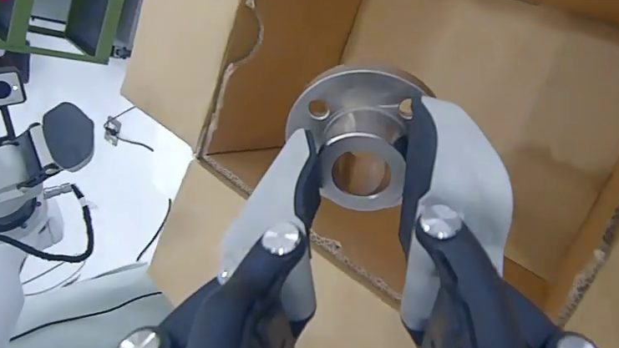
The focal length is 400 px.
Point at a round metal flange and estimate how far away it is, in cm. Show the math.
Location: (356, 110)
Endpoints: (333, 200), (370, 67)
Size in pixels = sqrt((370 - 333)^2 + (200 - 67)^2) = 138 px
Real size ≈ 4.5 cm
Depth = focal length * real size / size in pixels = 400 * 4.5 / 138 = 13.0 cm
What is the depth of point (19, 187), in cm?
33.5
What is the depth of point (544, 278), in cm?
35.0
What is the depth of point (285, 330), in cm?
8.4
